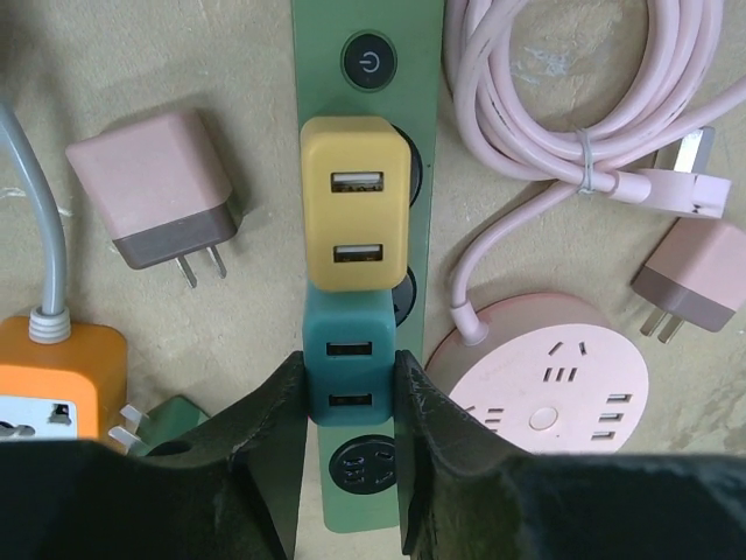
- If the plug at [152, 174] were pushed straight away from the green power strip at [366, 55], which way would it move from the camera's view, left or right?
- Left
- Turn the picture upside down. Is the plug now to the right or left of the green power strip?
- Right
- Which side of the photo, bottom or top, should a crop start from so that the green power strip disappears before the plug?
- Top
